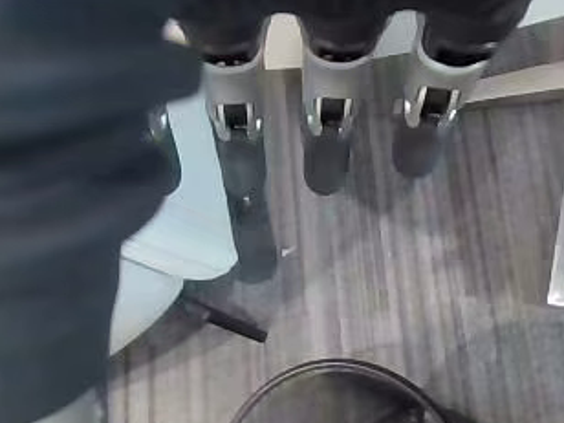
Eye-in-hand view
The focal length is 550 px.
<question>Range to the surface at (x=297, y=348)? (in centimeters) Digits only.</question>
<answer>76.1</answer>
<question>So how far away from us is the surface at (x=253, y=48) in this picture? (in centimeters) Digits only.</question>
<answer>11.0</answer>
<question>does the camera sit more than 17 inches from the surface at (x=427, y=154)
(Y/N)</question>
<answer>N</answer>
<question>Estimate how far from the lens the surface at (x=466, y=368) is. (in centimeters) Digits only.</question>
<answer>63.2</answer>
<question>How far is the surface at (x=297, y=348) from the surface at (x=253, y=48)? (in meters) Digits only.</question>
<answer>0.689</answer>
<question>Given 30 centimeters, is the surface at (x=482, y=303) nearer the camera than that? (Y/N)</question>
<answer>N</answer>
